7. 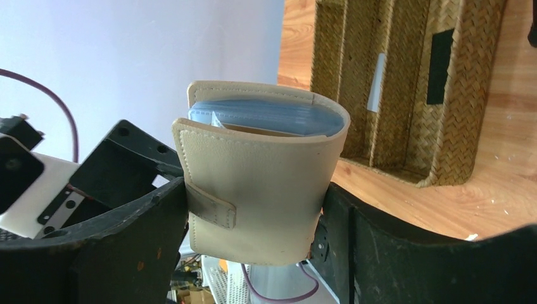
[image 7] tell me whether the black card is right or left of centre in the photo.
Right.
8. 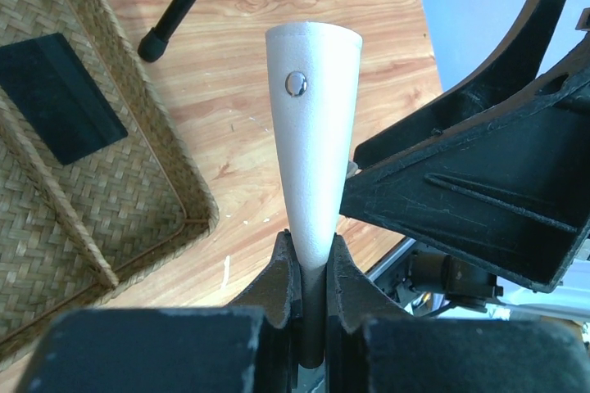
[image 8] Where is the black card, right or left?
Left.
